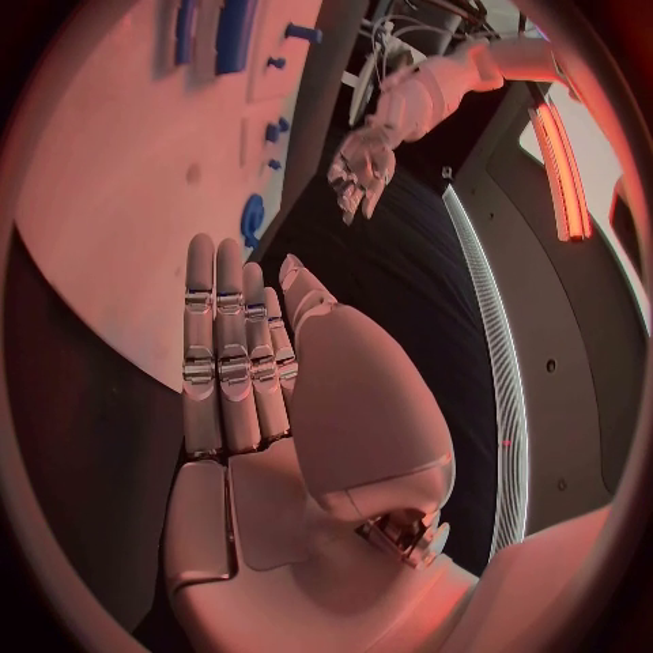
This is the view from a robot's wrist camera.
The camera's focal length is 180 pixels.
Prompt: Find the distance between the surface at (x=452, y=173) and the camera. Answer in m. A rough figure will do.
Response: About 2.10 metres.

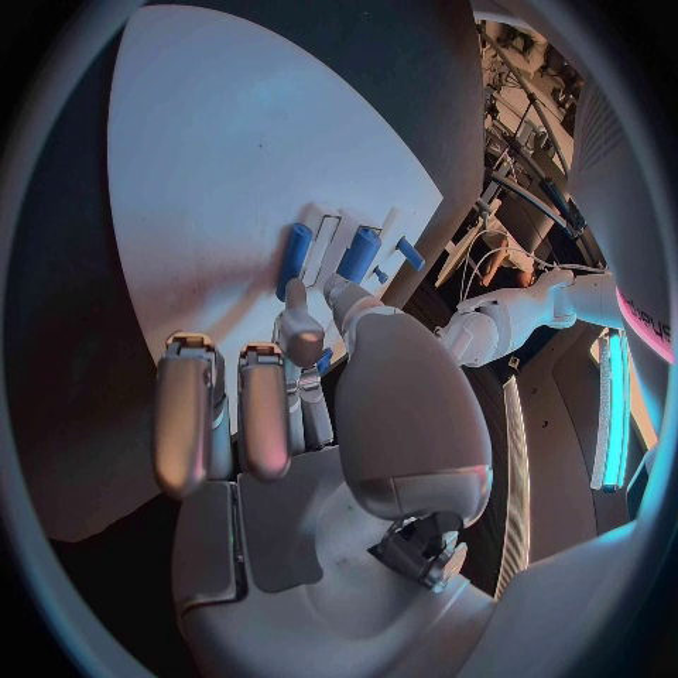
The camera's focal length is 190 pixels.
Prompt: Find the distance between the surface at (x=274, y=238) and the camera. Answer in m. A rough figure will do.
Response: About 0.11 metres.

